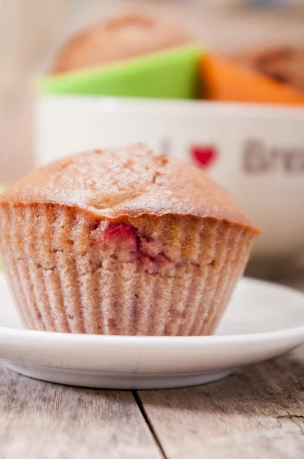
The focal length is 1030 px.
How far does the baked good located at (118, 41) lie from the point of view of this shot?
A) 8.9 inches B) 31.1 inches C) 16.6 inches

C)

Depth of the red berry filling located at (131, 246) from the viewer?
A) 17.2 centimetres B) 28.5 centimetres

B)

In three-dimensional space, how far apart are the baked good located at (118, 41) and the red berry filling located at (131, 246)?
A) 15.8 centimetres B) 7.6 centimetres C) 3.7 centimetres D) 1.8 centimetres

A)

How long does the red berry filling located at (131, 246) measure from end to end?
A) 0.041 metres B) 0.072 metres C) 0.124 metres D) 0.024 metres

D)

